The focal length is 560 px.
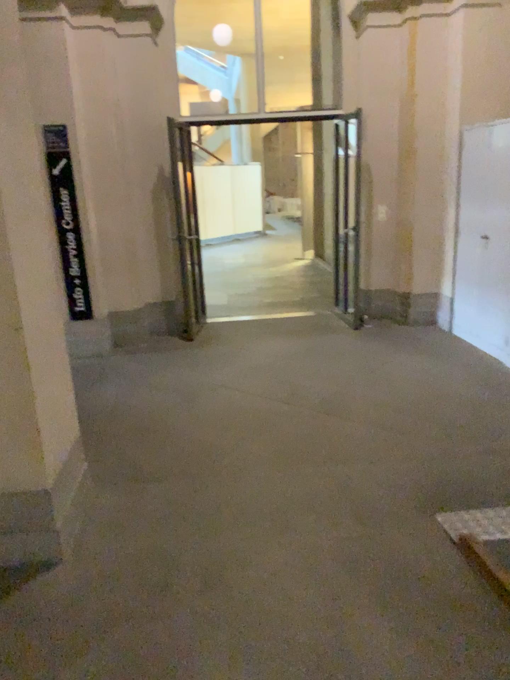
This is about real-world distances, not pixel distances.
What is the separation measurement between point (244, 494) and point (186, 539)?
0.44m

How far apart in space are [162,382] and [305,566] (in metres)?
2.50

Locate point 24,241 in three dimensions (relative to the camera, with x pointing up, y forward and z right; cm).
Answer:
(36, 223, -91)

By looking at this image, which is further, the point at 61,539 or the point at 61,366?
the point at 61,366

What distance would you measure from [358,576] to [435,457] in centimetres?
112

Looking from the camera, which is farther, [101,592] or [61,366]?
[61,366]

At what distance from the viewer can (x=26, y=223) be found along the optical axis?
7.36 ft

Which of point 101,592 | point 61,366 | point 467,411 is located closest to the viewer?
point 101,592

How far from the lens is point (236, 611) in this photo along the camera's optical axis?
2.10 metres

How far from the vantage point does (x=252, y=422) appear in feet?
12.3

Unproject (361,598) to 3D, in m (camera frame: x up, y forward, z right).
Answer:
(-1.01, 2.13, 0.41)

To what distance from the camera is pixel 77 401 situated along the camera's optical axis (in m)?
4.23

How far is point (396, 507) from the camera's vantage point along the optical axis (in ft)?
8.87

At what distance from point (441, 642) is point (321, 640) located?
40 cm

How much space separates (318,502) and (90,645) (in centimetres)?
124

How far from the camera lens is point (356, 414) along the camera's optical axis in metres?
3.78

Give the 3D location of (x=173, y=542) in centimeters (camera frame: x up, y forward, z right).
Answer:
(-94, 252, -36)

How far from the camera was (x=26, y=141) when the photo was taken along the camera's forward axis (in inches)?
89.0

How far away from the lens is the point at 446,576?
2.22 m

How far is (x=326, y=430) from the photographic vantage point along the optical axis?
3562 mm

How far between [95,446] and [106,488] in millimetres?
568

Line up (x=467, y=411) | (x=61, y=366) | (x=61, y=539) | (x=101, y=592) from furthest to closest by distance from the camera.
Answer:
(x=467, y=411)
(x=61, y=366)
(x=61, y=539)
(x=101, y=592)
